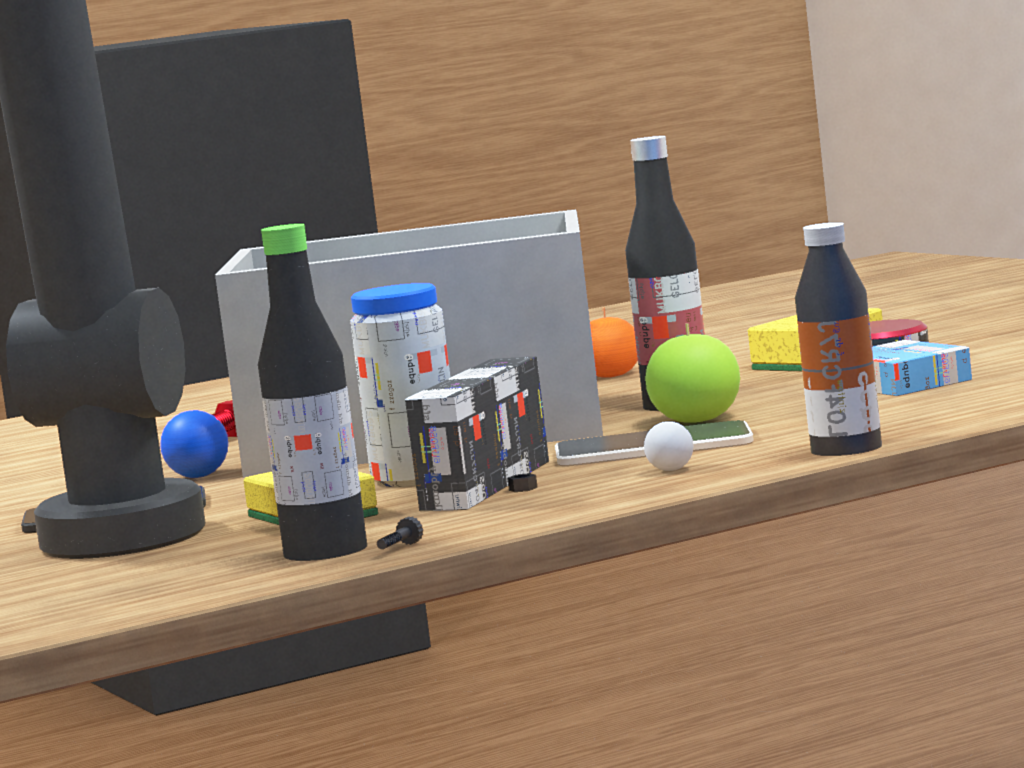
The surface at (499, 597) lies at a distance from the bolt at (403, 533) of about 9ft.
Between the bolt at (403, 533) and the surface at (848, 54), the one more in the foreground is the bolt at (403, 533).
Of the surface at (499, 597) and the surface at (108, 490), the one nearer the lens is the surface at (108, 490).
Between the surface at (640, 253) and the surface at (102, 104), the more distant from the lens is the surface at (640, 253).
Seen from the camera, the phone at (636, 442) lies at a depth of 7ft.
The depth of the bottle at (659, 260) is 8ft.
